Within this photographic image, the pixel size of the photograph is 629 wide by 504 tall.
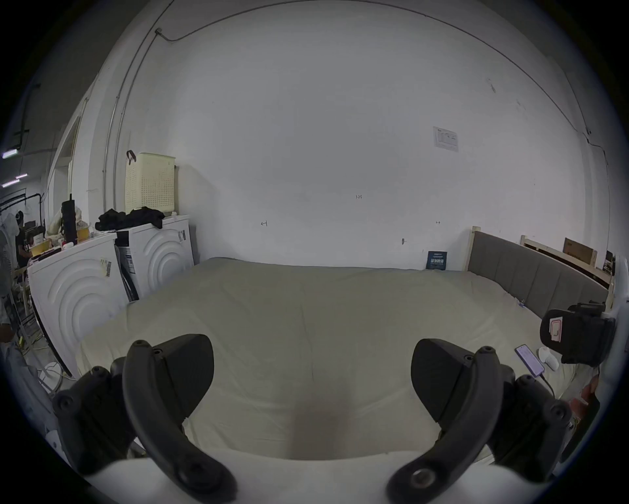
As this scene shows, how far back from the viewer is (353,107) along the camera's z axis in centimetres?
99.0

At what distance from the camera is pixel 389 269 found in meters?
1.151

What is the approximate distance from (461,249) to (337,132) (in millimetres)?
1261

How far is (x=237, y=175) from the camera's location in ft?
3.885

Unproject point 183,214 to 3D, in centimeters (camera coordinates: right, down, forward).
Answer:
(-110.6, -32.1, 129.8)

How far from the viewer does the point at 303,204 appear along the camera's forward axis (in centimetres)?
120.0

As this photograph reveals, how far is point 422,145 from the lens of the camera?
1.010 meters

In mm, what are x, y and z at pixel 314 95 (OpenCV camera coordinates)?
(1, -1089, 985)

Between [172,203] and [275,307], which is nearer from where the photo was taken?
[275,307]

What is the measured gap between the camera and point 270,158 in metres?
1.136

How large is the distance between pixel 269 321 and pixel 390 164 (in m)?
1.157

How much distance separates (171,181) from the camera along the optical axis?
3.654 ft

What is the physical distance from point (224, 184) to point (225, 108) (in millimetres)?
640

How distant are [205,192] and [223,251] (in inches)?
19.51

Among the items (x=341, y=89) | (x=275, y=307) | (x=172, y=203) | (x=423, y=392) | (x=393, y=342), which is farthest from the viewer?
(x=172, y=203)

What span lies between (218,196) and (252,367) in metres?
1.229

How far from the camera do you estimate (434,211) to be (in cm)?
112.2

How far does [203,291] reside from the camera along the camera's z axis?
2.575 feet

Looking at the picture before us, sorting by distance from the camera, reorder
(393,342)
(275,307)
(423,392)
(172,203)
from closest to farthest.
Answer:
(423,392) → (393,342) → (275,307) → (172,203)

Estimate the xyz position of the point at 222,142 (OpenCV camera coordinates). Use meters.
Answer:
(-0.691, -0.827, 1.122)

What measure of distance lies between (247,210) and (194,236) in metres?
0.557

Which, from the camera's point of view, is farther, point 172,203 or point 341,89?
point 172,203

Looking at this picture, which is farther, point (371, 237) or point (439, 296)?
point (371, 237)
